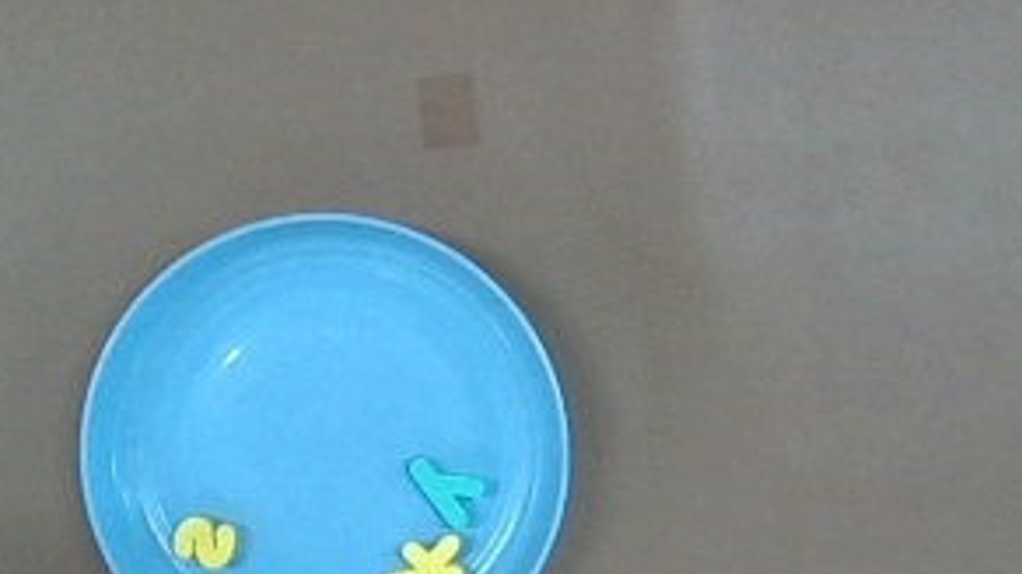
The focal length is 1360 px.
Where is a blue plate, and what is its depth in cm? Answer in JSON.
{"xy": [327, 432], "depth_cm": 57.3}
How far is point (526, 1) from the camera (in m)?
0.568
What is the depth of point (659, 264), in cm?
57.9
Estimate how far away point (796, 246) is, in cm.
58.1
